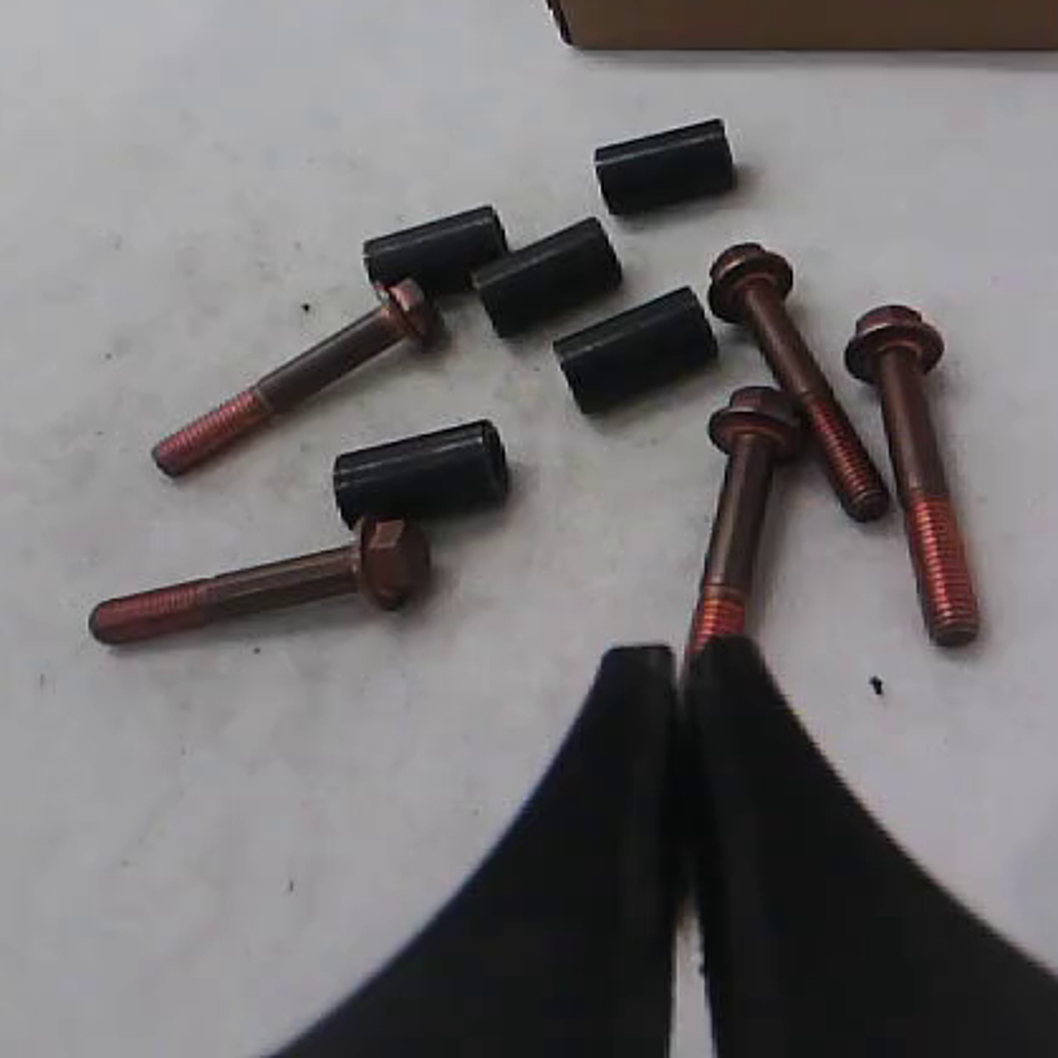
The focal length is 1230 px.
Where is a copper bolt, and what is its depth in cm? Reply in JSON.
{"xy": [402, 319], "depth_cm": 29.2}
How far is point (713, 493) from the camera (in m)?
0.254
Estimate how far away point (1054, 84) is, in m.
0.319
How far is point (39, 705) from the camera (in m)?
0.257
